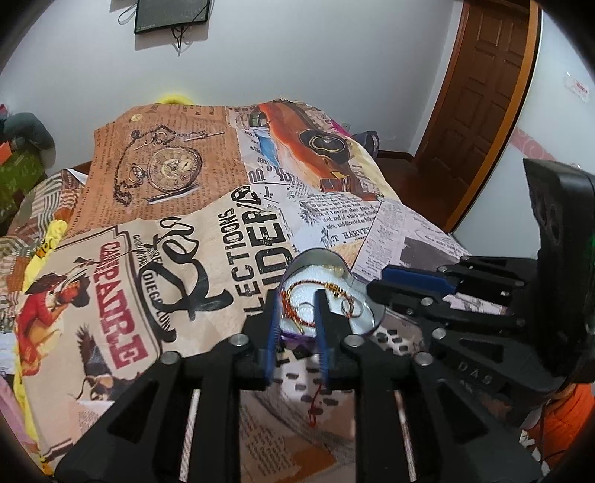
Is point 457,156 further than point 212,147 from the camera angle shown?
Yes

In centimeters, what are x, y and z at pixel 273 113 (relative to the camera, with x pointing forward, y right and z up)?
(66.4, -8.1, 41.1)

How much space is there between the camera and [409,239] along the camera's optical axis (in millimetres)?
304

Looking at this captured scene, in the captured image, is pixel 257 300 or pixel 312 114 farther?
pixel 312 114

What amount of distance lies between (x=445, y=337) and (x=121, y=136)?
0.657 m

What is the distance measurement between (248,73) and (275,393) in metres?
1.434

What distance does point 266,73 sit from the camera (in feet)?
3.560

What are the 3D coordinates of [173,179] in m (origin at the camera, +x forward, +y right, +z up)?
(0.417, -0.263, 0.127)

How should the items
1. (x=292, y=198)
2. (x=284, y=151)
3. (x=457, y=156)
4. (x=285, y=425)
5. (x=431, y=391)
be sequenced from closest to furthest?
1. (x=431, y=391)
2. (x=285, y=425)
3. (x=292, y=198)
4. (x=284, y=151)
5. (x=457, y=156)

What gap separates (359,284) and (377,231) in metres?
0.127

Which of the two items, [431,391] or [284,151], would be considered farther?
[284,151]

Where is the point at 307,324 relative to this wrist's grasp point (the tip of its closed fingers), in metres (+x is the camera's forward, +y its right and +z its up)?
(0.038, 0.007, -0.031)

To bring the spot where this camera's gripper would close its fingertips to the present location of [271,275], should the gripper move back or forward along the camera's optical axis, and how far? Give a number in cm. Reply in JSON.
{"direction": "forward", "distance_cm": 10.4}

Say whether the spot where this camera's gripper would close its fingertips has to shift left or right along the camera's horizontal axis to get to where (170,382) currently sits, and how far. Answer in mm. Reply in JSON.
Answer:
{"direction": "left", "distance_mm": 40}

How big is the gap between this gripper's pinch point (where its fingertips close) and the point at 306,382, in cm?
8.5

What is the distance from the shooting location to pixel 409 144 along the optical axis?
1936mm

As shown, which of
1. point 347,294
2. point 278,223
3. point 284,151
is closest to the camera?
point 347,294

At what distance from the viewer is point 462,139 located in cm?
137.3

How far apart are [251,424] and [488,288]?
0.627ft

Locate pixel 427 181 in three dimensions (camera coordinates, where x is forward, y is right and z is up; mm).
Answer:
(1809, 1183, 537)

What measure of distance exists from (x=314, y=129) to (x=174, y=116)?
1.378 ft

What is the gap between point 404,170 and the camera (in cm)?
186.2

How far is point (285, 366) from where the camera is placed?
16.8 cm

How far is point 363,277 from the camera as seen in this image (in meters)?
0.251

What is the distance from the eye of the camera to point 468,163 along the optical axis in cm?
138.9

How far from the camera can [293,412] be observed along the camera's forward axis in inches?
5.35

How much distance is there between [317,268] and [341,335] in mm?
144
